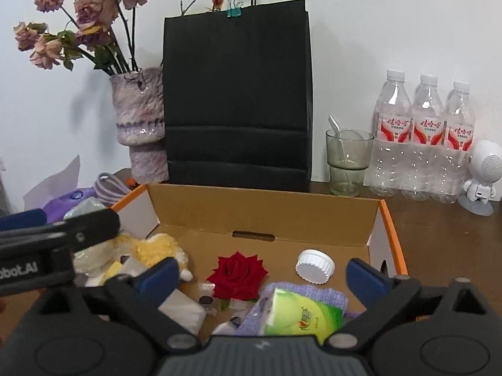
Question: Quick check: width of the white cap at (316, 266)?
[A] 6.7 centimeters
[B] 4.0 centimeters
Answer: B

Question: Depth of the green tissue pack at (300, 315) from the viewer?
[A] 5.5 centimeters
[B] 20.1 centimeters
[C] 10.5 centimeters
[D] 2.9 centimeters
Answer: B

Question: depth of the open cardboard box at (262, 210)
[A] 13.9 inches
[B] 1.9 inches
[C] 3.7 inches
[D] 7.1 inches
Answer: A

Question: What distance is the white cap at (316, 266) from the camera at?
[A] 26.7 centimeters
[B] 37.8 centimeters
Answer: A

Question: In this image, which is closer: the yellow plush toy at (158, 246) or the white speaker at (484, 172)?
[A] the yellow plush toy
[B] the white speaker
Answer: A

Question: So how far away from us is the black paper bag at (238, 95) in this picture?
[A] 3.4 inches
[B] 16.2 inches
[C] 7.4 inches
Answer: B

